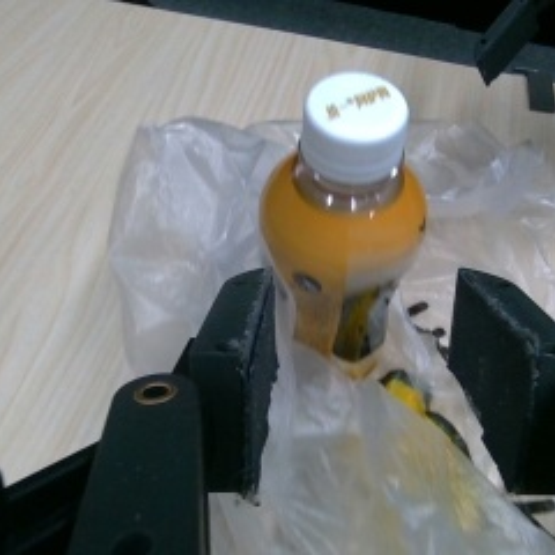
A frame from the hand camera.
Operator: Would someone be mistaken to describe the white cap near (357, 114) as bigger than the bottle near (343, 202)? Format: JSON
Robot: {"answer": "yes"}
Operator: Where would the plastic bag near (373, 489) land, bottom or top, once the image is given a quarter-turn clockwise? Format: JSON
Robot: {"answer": "bottom"}
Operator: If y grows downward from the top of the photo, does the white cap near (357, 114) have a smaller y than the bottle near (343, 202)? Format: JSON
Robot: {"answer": "yes"}
